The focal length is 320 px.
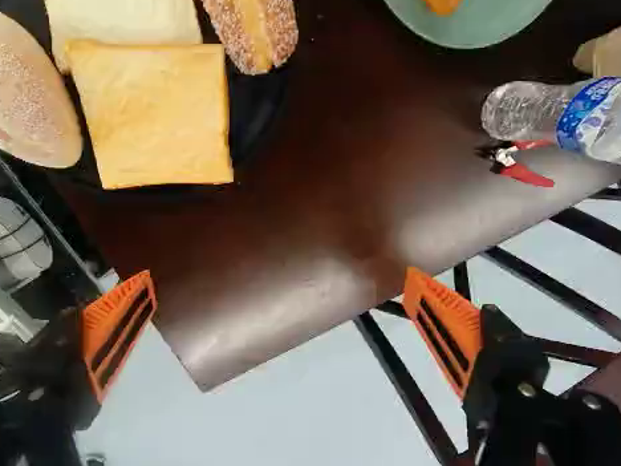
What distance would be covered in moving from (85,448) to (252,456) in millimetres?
699

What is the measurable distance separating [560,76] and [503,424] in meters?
0.437

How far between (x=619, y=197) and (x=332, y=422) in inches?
55.52

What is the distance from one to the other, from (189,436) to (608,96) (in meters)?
1.614

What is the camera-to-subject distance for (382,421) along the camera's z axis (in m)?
1.673

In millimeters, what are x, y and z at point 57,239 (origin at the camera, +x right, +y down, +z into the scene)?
(-569, 16, 664)

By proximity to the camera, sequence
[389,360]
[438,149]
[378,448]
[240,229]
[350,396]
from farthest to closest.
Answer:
[378,448]
[350,396]
[389,360]
[438,149]
[240,229]

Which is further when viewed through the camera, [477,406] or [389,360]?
[389,360]

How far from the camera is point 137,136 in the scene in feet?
0.773

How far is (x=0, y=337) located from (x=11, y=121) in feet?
1.597

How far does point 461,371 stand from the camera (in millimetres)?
136

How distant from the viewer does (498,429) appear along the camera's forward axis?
101mm

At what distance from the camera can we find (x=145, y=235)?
0.298 m

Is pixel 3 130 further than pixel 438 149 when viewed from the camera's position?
No

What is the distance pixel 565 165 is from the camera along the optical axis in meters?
0.438

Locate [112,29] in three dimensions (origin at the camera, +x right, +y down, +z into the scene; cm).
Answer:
(-14.6, -15.0, 21.3)

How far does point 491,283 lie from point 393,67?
4.811 feet

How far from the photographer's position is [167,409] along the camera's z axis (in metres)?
1.249

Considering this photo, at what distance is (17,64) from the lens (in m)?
0.177

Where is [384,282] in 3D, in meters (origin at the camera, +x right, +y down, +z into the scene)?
(0.090, 0.060, 0.412)

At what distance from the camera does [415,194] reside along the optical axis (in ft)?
1.251

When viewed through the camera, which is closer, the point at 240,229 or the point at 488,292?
the point at 240,229

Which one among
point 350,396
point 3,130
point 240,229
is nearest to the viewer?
point 3,130
